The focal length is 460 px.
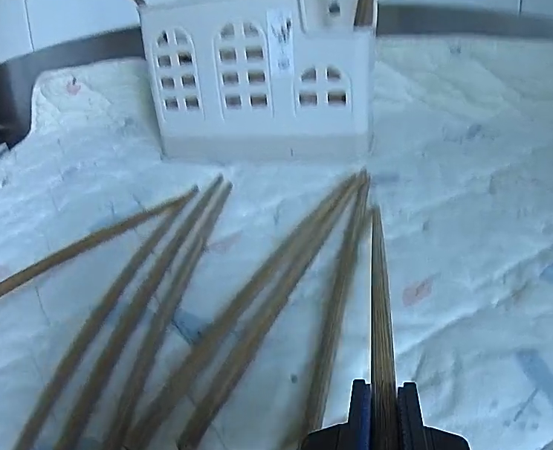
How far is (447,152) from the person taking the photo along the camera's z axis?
1.189 feet

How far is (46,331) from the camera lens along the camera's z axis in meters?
0.240

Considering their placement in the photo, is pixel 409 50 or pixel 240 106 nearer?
pixel 240 106

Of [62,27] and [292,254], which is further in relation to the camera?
[62,27]

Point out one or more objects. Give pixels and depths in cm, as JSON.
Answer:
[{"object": "holder", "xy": [261, 73], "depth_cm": 34.5}]

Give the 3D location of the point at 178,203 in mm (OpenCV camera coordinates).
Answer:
(-74, -17, 339)

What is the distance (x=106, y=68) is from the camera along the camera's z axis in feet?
1.781

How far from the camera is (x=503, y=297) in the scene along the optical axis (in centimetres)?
21.1

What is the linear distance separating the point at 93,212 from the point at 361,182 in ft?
0.694

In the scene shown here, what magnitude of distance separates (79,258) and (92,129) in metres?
0.299

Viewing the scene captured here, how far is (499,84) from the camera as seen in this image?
1.348 ft

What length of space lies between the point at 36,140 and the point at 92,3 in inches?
7.69

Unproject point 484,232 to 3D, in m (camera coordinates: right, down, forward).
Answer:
(0.127, 0.003, 0.261)

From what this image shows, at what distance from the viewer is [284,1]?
12.14 inches

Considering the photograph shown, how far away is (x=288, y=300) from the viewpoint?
0.232 m

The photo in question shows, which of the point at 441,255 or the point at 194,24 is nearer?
the point at 441,255

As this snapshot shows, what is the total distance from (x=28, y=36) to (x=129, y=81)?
242 mm

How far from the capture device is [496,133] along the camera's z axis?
391mm
